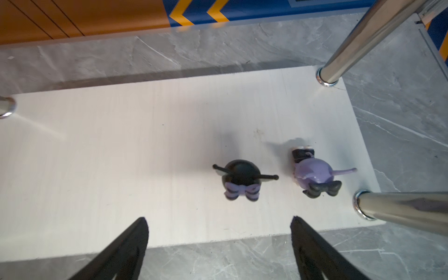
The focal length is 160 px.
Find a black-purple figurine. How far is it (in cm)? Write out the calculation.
Location: (315, 174)
Edge pixels: (307, 195), (324, 161)
Apparent size = sqrt((324 - 307)^2 + (195 - 161)^2) = 38 px
Physical size: about 3.7 cm
Depth = focal length * physical size / apparent size = 160 * 3.7 / 38 = 15.6 cm
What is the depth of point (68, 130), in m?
0.211
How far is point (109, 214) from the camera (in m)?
0.182
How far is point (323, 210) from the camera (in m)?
0.177
